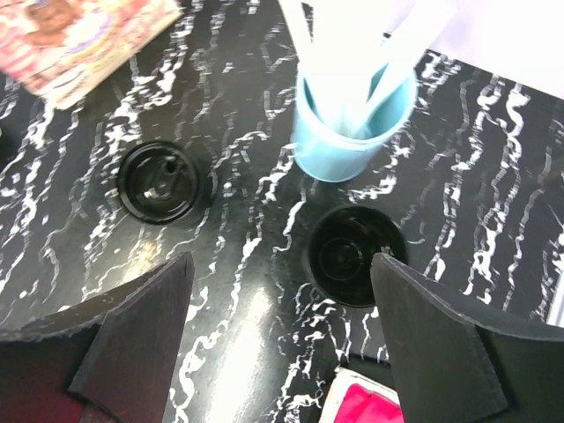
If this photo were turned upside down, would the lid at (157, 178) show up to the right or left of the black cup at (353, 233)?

right

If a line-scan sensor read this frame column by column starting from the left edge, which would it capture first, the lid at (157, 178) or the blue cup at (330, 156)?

the lid

